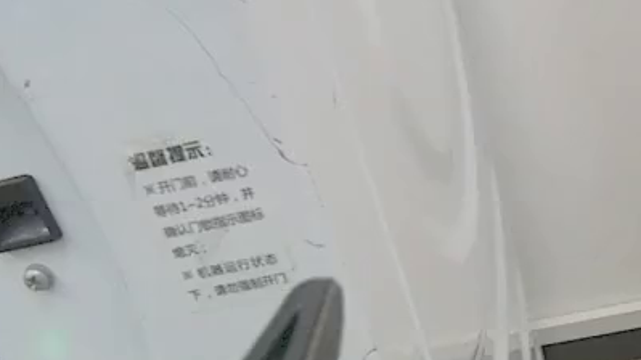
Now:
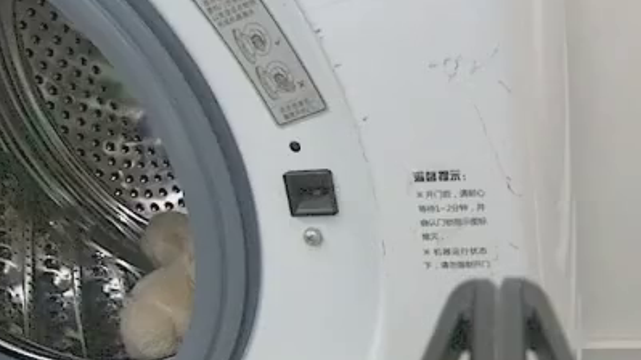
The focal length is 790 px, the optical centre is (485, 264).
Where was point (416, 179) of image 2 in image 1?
[137, 166]
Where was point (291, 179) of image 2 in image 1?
out of view
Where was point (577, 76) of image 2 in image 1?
[471, 18]
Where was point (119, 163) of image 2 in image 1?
out of view
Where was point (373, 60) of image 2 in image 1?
out of view
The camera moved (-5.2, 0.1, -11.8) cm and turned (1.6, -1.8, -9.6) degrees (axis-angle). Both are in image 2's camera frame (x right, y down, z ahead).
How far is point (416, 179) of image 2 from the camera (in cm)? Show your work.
In image 1: (137, 166)
Lens distortion: small
Without the rotation = (137, 166) rotated by (-1.6, 1.8, 9.6) degrees = (186, 136)
Parallax in x = 186 - 416 = -230 px
Pixels from centre = 186 - 485 = -299 px
Depth = (focal length * move right - pixels from centre * move ahead) / parallax = (790 * (-5.2) - (-299) * (-11.8)) / (-230) = (-4108 - 3528.2) / (-230) = -7636.2 / (-230) = 33.2 cm
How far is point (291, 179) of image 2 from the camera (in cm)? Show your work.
In image 1: out of view, so can't triangulate
Estimated depth ~ 35.8 cm
